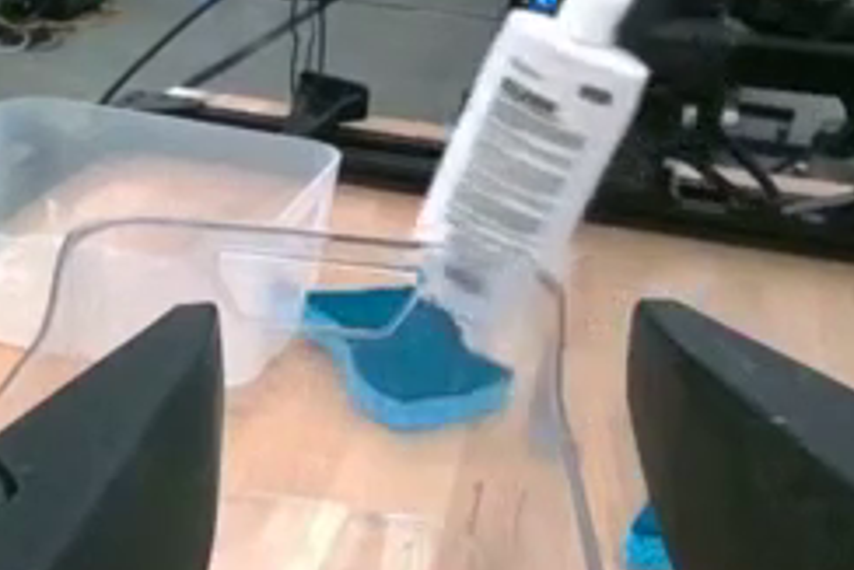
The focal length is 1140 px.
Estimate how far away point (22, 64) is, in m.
4.21
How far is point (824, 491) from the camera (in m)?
0.07
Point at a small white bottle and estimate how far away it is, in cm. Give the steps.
Pixel: (565, 78)
Endpoints: (466, 112), (604, 171)
Apparent size = √((604 - 466)² + (171 - 112)²) = 150 px
True size ≈ 6.6 cm
Depth = focal length × true size / apparent size = 1140 × 6.6 / 150 = 50.2 cm
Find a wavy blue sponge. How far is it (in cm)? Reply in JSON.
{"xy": [425, 386], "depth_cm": 50.1}
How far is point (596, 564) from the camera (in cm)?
40.2
